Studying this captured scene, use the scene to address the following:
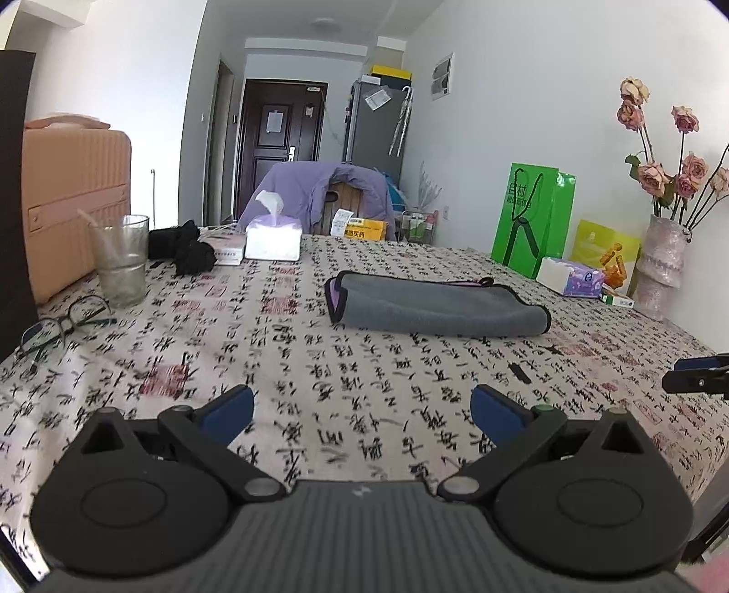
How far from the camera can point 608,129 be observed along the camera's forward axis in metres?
0.774

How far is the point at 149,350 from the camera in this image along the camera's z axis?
0.943ft

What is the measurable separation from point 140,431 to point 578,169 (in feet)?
4.283

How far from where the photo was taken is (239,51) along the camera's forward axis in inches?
131.32

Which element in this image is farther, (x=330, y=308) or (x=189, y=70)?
(x=189, y=70)

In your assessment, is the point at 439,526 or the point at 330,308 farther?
the point at 330,308

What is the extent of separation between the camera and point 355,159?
3.100 m

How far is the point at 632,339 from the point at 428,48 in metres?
3.028

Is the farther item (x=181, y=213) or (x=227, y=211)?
(x=227, y=211)

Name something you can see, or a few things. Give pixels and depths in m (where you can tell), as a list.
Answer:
- towel [438,306]
- table [319,392]: 0.279 m

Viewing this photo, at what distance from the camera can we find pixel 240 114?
4.092 m

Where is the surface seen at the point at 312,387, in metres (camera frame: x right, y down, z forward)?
(-0.043, 0.071, 0.285)

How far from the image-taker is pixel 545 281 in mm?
689

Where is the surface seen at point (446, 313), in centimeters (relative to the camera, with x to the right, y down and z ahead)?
(11.2, 1.3, 44.5)

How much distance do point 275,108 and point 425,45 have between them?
8.378 feet

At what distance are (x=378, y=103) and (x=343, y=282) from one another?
3030 mm

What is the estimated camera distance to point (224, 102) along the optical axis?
11.348ft

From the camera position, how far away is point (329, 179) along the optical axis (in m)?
1.151
